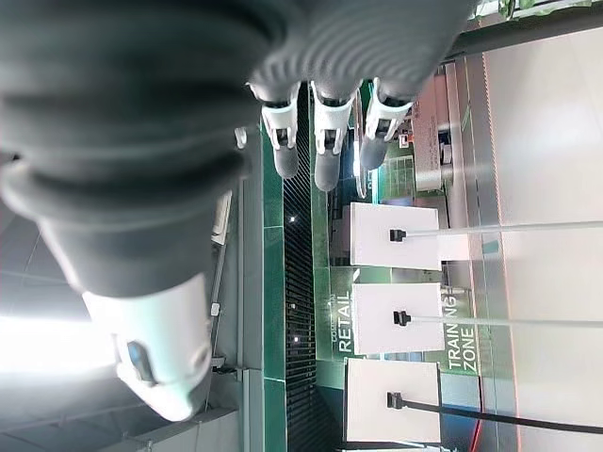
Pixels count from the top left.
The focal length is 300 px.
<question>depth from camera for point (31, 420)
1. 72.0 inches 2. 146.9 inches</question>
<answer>1</answer>
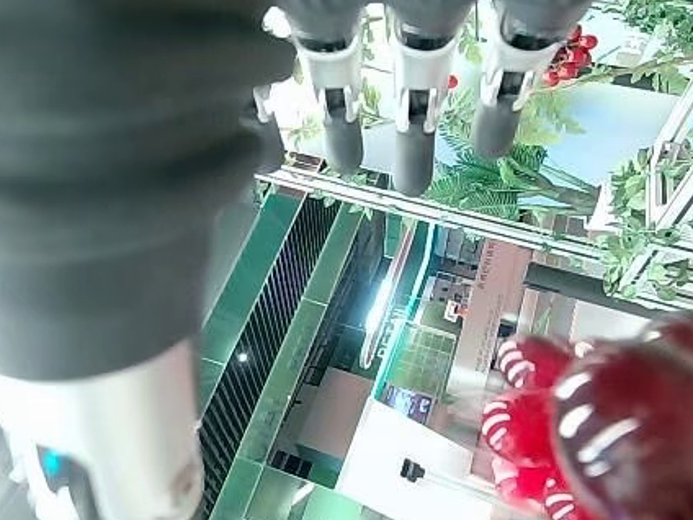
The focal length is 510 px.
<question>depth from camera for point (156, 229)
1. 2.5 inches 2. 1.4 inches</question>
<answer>1</answer>
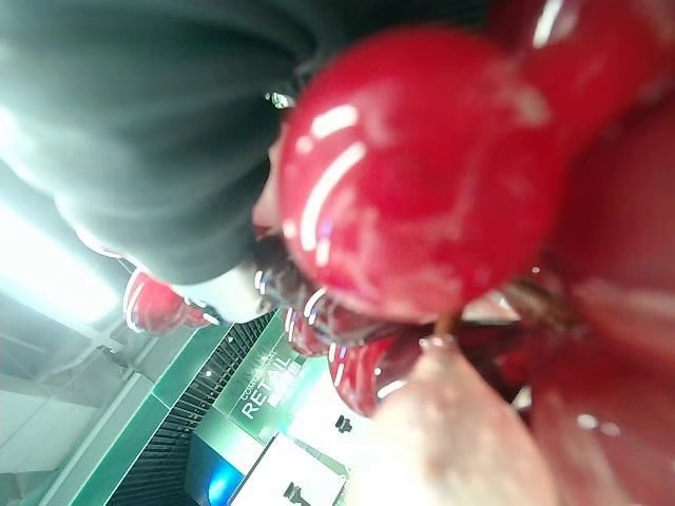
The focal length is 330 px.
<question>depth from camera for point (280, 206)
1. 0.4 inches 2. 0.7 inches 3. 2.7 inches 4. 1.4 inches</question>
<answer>3</answer>
